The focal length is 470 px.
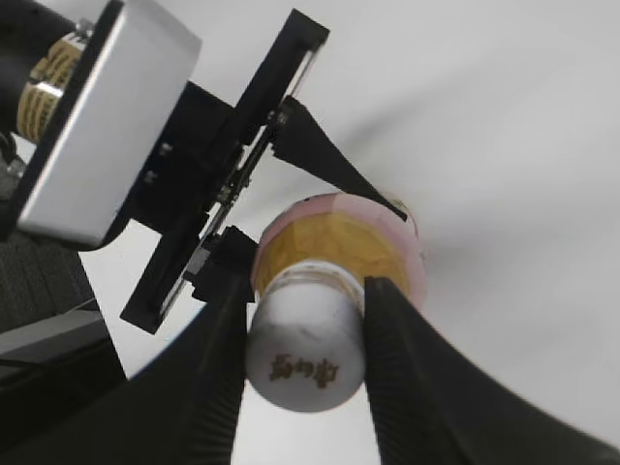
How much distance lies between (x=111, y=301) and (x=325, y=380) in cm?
31.5

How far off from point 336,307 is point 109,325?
0.32 m

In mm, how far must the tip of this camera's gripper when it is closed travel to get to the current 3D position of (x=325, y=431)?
256

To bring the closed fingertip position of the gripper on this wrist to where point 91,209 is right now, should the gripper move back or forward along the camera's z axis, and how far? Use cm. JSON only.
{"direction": "forward", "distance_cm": 3.9}

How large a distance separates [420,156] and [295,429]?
0.23 metres

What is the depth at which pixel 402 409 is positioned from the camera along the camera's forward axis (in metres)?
0.08

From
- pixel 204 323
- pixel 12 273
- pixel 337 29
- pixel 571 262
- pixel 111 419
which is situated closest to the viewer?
pixel 111 419

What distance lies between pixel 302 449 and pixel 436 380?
0.990ft

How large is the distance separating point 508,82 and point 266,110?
0.785 ft

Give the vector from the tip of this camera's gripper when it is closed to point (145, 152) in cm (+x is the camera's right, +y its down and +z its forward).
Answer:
(-5.7, -4.7, 4.5)

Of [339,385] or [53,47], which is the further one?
[53,47]

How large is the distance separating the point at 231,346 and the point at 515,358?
304 millimetres

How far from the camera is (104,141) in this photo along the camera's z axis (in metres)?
0.15

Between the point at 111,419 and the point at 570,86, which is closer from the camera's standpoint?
the point at 111,419

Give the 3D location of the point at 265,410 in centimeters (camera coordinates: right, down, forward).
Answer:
(-3.4, 14.2, 34.8)

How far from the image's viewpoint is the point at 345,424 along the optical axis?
342 mm

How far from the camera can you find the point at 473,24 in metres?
0.40

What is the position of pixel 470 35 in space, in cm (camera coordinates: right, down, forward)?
(13.2, -15.0, 40.0)

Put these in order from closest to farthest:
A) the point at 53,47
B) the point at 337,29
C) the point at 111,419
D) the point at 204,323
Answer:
the point at 111,419, the point at 204,323, the point at 53,47, the point at 337,29

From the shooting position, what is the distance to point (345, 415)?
343 millimetres

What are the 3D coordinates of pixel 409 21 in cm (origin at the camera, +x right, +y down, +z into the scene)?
(8.3, -16.5, 40.9)

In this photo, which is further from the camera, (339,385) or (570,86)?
(570,86)

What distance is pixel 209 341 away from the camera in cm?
8.7

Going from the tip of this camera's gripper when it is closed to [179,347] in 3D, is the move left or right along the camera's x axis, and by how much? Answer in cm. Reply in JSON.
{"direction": "left", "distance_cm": 2.3}

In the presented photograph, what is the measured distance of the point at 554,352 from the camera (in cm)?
33.9

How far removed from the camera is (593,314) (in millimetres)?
342

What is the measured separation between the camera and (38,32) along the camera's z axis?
0.19 meters
